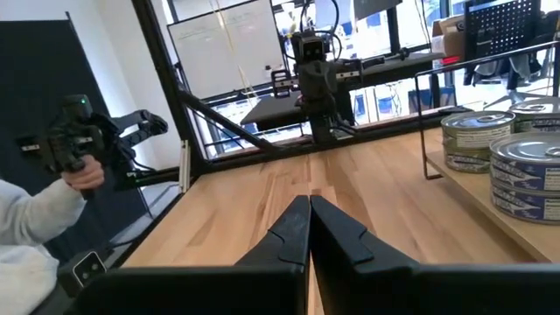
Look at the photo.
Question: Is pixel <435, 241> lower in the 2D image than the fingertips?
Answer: Yes.

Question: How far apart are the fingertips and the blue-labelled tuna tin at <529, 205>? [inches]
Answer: It's 11 in.

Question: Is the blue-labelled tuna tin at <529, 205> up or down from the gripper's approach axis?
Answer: Go down.

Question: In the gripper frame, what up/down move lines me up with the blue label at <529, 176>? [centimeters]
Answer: Move the gripper 5 cm down.

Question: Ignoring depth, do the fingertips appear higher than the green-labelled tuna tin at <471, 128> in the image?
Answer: No.

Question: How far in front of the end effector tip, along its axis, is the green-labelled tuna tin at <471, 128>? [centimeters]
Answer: Something like 27 cm.

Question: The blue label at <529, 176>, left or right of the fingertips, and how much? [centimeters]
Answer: Something like 21 cm right.

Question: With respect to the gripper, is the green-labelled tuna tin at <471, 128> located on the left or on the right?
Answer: From what I can see, right.

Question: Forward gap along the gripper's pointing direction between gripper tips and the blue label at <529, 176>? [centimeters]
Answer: 14 cm forward.

